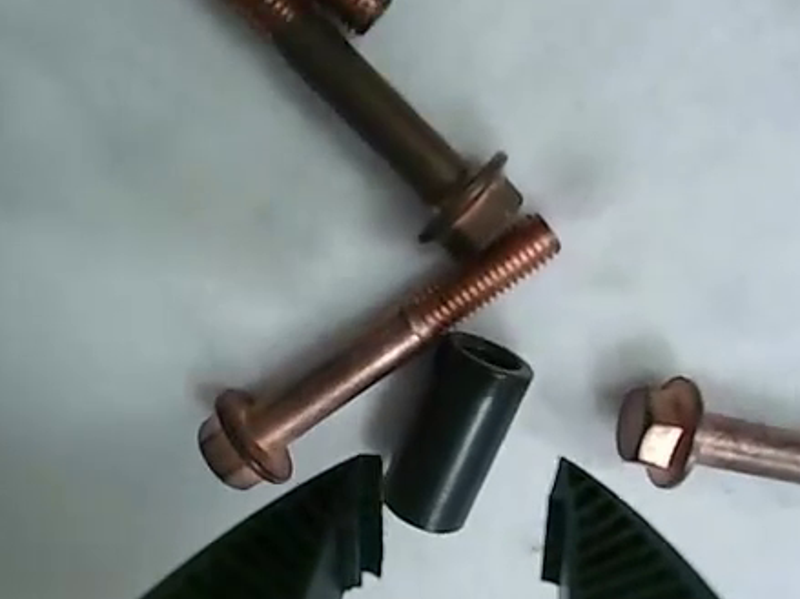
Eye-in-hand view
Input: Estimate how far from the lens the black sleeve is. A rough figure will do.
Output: Approximately 0.14 m.
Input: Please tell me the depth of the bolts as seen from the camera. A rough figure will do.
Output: Approximately 0.14 m.
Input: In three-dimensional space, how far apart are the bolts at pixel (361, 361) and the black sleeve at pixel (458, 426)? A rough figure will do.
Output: Approximately 0.02 m.
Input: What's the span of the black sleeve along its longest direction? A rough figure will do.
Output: Approximately 0.04 m.
